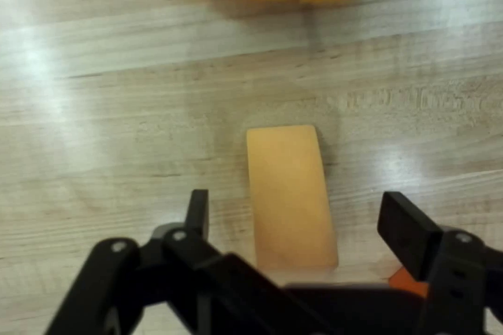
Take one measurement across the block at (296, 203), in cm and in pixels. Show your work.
Real size: about 3.7 cm
Opposite edges: (251, 206), (329, 201)
Size in the image = sqrt((329 - 251)^2 + (206 - 201)^2) = 78 px
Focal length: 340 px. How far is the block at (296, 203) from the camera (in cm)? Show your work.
Depth = focal length * real size / size in the image = 340 * 3.7 / 78 = 16.1 cm
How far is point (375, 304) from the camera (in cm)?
8.8
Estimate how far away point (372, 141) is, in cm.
19.4
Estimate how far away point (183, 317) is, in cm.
11.0
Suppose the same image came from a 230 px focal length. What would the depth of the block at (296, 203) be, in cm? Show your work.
Depth = focal length * real size / size in the image = 230 * 3.7 / 78 = 10.9 cm
